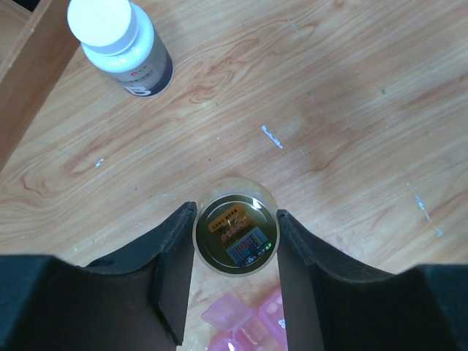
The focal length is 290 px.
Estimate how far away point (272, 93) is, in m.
0.26
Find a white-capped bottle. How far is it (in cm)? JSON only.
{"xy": [122, 44], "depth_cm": 17.7}
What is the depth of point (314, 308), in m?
0.07
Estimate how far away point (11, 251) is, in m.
0.26
